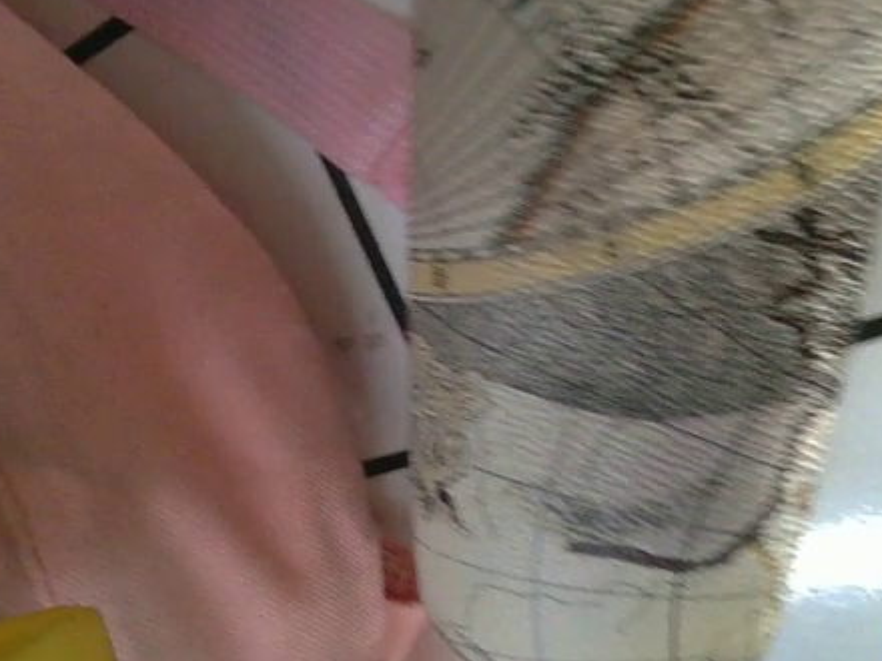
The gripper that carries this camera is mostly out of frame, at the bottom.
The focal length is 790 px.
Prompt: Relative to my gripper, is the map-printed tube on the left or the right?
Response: right

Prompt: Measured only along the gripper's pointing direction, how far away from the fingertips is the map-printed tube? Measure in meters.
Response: 0.025

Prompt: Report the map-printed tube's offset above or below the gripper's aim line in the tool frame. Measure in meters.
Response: up by 0.038

